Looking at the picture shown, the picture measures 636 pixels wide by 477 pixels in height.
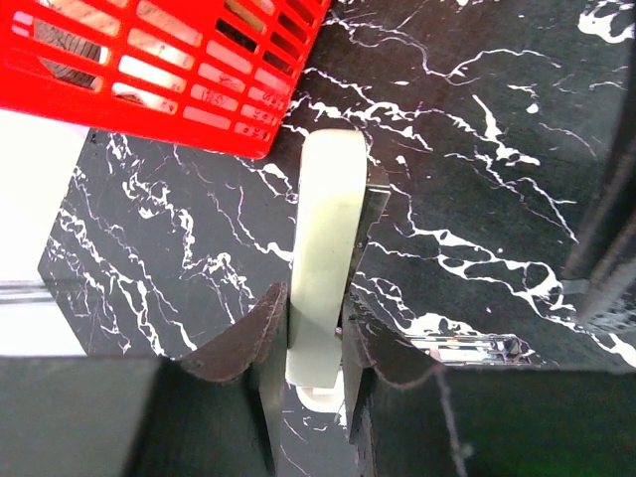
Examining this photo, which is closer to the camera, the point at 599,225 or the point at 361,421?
the point at 361,421

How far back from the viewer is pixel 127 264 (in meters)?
0.470

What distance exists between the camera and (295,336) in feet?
0.435

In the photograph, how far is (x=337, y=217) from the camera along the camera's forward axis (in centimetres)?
10.4

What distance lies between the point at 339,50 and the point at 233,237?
7.63 inches

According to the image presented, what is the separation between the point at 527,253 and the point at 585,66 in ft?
0.386

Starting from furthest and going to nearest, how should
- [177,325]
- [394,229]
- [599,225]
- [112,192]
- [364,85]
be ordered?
[112,192] → [177,325] → [364,85] → [394,229] → [599,225]

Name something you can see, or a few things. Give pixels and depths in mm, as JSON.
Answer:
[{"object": "pale grey-beige stapler", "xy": [326, 238], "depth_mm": 108}]

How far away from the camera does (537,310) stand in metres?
0.236

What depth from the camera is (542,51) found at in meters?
0.244

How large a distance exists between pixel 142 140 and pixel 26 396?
499 mm

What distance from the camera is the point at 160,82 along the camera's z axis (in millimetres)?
238

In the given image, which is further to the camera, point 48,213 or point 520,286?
point 48,213

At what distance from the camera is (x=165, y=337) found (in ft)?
1.385

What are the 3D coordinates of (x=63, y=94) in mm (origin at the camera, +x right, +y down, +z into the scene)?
(-129, -74, 193)

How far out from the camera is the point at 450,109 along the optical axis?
0.272 metres

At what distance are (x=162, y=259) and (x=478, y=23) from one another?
14.71 inches

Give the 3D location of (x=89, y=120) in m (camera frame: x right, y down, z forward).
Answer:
(-0.127, -0.067, 0.212)
